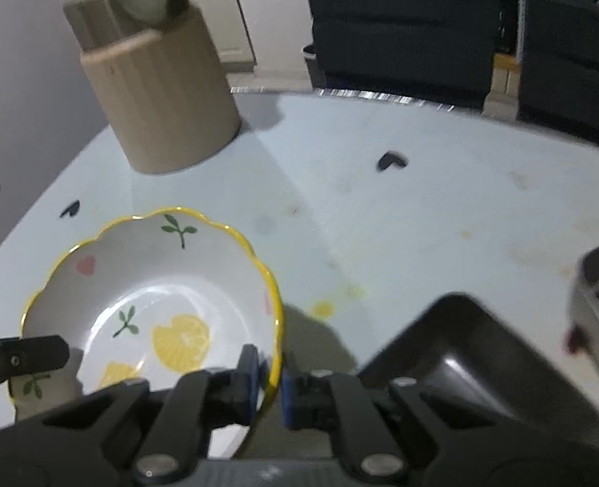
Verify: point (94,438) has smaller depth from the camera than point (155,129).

Yes

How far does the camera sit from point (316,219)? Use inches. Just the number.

12.3

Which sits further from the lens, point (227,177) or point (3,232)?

point (3,232)

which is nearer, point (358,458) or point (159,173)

point (358,458)

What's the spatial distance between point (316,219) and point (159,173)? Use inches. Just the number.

7.6

